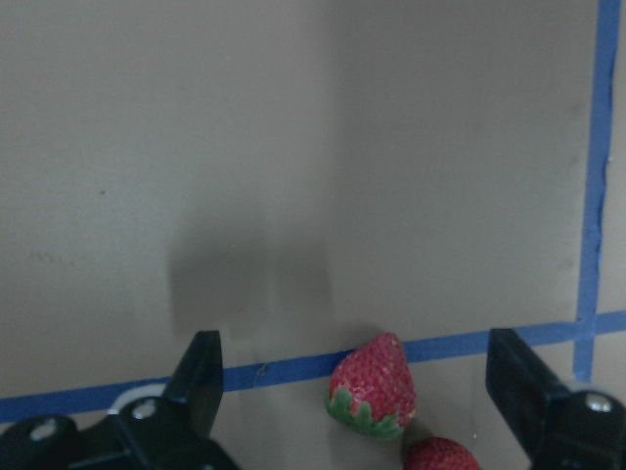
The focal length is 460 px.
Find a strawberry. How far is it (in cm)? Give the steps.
Position in the image: (370, 397)
Endpoints: (353, 427), (401, 346)
Apparent span = sqrt((401 - 353)^2 + (427 - 346)^2) = 94 px
Physical span: about 3.4 cm
Distance from the camera = focal length * physical span / apparent span = 460 * 3.4 / 94 = 16.6 cm
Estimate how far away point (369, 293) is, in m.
0.175
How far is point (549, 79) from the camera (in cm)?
17.0
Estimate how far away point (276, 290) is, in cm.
16.8
